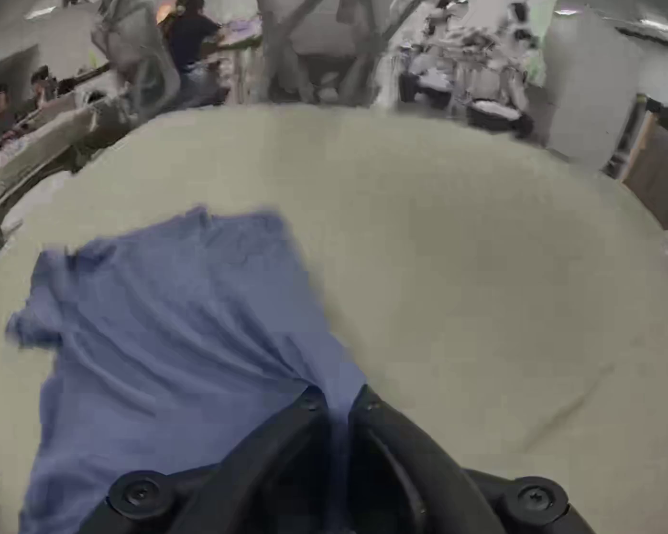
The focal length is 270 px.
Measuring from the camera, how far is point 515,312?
0.255 metres

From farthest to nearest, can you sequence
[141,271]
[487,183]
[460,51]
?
[460,51] → [487,183] → [141,271]

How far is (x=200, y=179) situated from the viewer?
0.422 metres

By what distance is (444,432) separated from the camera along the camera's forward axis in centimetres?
17.3

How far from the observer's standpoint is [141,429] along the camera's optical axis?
0.463 feet

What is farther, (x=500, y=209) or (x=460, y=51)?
(x=460, y=51)

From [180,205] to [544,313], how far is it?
516 mm

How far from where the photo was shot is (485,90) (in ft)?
8.380

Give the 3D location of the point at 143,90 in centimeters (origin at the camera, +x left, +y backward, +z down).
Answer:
(91.7, -91.5, -85.2)

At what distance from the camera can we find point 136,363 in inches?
6.84

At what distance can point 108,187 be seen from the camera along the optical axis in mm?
424

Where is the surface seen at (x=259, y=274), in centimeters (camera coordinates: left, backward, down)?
(6.6, -23.6, 0.6)

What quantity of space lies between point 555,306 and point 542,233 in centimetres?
16.3

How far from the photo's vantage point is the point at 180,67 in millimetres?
979

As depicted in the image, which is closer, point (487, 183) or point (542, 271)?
point (542, 271)

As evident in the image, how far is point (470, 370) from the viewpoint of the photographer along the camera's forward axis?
8.26 inches

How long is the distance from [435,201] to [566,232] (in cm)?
27.3

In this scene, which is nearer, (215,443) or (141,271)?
(215,443)

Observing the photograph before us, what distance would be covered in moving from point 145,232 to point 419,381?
343 mm

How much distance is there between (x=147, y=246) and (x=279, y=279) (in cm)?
17.2

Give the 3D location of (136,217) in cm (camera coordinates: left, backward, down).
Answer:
(30.5, -34.7, -7.8)

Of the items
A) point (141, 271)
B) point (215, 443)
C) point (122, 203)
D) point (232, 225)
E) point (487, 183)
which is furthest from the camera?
point (487, 183)

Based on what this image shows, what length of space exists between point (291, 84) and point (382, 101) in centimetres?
264.9
